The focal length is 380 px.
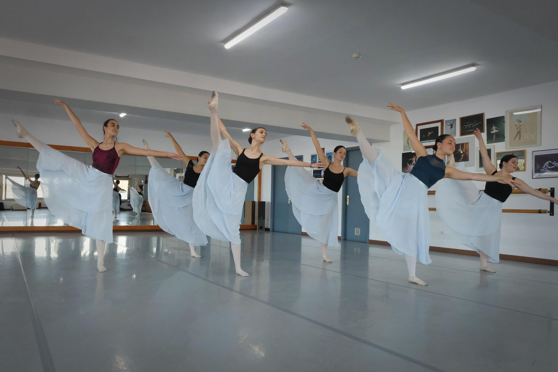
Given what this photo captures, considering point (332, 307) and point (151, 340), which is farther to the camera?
point (332, 307)

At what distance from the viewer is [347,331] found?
2416 millimetres

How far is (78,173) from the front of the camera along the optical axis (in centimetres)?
430

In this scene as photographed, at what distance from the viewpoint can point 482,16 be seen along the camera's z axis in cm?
387

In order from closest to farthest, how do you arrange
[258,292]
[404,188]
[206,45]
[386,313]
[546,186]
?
1. [386,313]
2. [258,292]
3. [404,188]
4. [206,45]
5. [546,186]

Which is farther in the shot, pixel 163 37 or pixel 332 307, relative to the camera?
pixel 163 37

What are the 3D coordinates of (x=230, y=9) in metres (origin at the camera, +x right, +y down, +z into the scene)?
(-0.50, -1.81, 3.88)

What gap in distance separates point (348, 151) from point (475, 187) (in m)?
4.41

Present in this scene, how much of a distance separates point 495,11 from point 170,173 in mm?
9266

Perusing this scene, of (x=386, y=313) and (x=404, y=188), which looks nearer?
(x=386, y=313)

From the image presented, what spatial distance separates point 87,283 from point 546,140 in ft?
21.9

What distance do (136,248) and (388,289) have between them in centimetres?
435

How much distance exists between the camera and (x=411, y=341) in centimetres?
228

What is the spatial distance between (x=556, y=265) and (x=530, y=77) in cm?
288

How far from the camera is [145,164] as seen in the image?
10.4 metres

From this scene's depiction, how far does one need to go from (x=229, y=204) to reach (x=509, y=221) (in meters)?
4.94

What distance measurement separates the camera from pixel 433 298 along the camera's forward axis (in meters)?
3.39

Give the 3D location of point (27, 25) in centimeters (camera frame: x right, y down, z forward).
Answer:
(-284, -181, 429)

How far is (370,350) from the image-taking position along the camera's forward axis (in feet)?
6.95

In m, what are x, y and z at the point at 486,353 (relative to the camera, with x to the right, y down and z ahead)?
(1.16, 0.94, 2.12)

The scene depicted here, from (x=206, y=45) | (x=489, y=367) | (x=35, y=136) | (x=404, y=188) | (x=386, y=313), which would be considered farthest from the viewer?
(x=35, y=136)

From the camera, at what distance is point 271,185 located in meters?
11.8

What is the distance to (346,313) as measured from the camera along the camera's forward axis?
2812 millimetres
